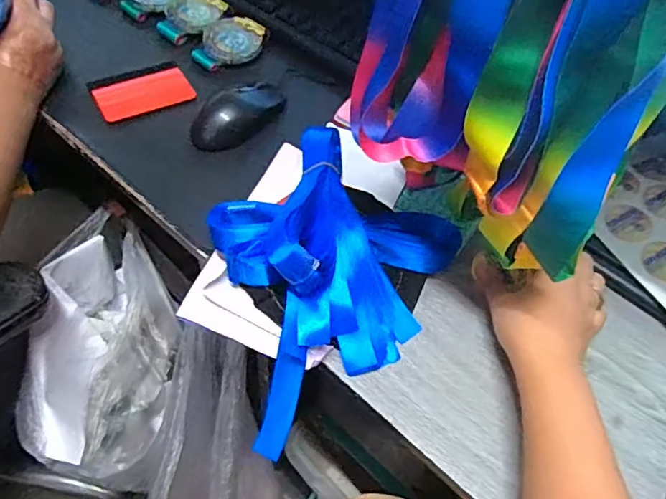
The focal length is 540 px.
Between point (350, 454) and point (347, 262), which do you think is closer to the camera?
point (347, 262)

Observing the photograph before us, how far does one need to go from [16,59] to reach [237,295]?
1.065 ft

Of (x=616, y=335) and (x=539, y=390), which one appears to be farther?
(x=616, y=335)

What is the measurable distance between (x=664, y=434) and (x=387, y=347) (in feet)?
0.732

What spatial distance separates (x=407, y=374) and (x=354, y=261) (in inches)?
3.92

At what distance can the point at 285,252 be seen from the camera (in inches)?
15.59

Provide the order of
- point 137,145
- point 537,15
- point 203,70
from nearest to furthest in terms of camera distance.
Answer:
point 537,15 < point 137,145 < point 203,70

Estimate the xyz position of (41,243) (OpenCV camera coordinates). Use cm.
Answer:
(-38.4, -0.8, 70.7)

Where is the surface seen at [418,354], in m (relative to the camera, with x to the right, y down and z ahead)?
(0.070, 0.086, 0.440)

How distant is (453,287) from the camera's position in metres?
0.476

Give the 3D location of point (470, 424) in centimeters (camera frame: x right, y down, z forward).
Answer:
(10.5, 13.3, 40.9)

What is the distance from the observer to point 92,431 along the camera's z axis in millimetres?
590

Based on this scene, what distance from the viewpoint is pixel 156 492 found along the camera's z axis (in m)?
0.597

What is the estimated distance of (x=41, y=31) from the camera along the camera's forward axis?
1.762 ft

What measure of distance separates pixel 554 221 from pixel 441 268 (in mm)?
171

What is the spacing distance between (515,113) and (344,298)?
191 mm

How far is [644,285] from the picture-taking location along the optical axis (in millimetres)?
473

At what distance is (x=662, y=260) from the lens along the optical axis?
479 millimetres

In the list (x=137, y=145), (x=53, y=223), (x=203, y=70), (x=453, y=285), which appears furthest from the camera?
(x=53, y=223)

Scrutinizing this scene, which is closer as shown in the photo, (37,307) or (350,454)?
(37,307)

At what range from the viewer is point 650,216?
1.647 feet

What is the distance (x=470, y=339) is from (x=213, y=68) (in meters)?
0.415

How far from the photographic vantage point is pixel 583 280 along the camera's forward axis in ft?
1.417
